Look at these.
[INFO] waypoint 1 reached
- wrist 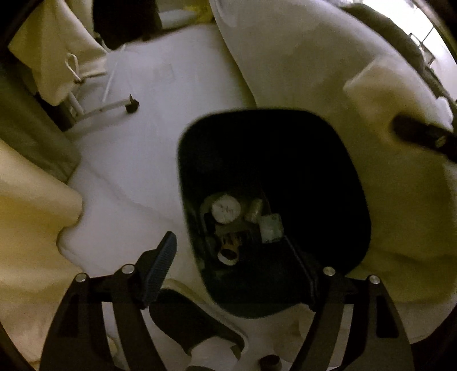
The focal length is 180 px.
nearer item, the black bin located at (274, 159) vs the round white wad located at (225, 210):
The black bin.
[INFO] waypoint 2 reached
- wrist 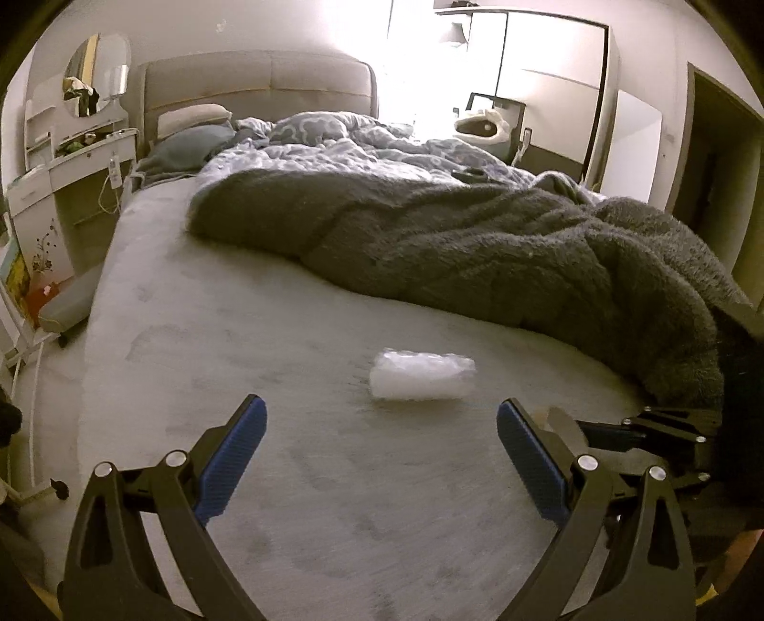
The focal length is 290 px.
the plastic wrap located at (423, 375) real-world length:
2.7 inches.
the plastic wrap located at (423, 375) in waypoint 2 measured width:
1.2 inches.
